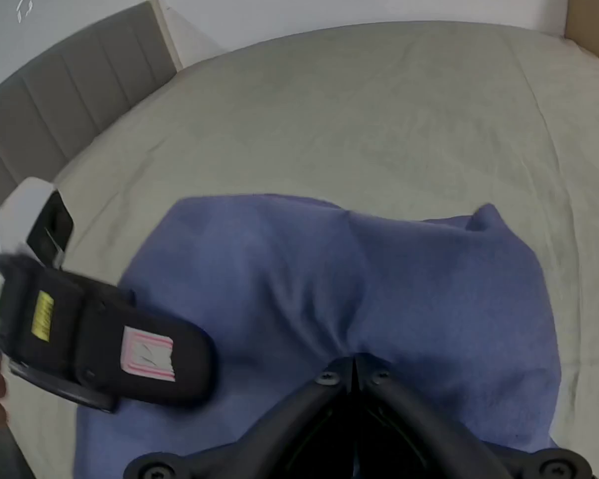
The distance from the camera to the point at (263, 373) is 12.9 cm.
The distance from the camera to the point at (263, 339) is 13.7 cm.
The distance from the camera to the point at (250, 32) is 87.6 cm.
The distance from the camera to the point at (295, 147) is 26.3 cm.
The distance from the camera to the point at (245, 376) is 13.0 cm.
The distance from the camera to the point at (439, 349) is 10.4 cm.
